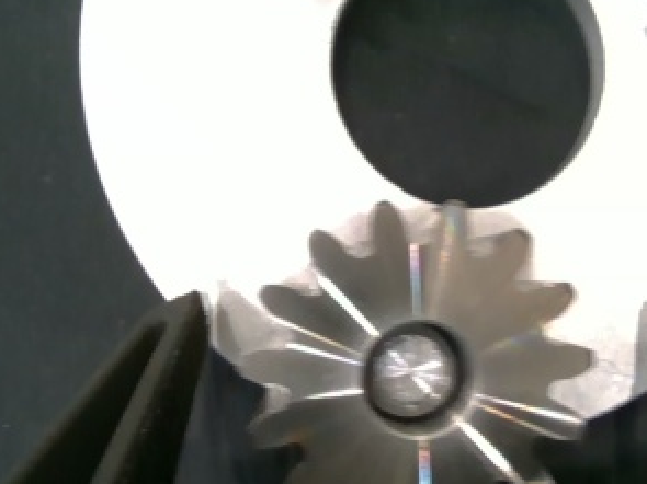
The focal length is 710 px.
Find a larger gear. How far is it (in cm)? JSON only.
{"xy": [417, 364], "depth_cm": 10.9}
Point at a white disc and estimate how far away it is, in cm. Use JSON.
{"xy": [235, 171], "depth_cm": 12.6}
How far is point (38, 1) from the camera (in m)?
0.134
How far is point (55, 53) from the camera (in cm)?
13.5
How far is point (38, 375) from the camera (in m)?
0.139
